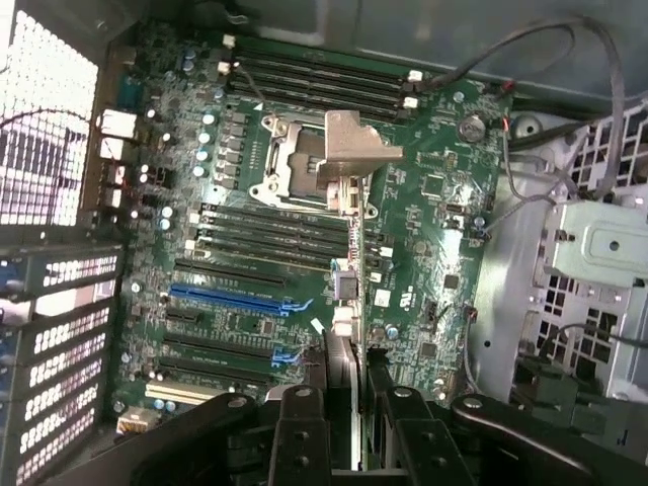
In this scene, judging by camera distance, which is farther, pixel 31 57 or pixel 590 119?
pixel 590 119

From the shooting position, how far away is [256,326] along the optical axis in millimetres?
318

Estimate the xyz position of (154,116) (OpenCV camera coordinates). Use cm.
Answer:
(-13.1, -10.2, 30.9)

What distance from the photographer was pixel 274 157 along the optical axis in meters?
0.310

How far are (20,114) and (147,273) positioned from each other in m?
0.146

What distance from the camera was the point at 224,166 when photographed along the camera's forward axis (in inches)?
12.25

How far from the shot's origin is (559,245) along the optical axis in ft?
0.785

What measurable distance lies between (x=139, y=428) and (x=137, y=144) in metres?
0.212

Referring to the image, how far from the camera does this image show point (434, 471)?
72mm

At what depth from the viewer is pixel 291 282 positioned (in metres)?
0.318

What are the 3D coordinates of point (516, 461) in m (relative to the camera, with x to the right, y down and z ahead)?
(0.043, 0.048, 0.088)

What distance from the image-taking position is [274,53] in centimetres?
30.7

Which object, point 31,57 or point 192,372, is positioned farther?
point 192,372

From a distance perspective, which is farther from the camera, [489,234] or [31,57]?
[489,234]

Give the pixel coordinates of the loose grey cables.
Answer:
(617, 99)

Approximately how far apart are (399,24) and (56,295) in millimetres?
274

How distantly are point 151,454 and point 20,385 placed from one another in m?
0.197

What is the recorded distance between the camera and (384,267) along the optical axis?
0.301 m
